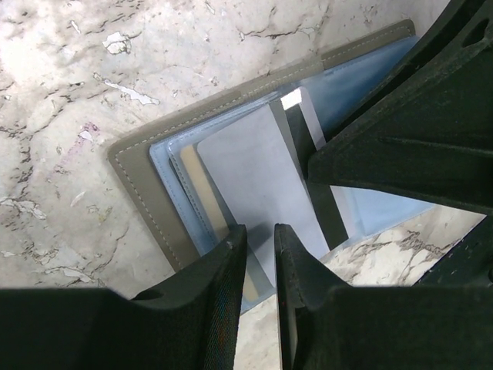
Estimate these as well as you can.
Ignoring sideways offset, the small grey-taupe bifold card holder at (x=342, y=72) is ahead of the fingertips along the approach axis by 2.3 in.
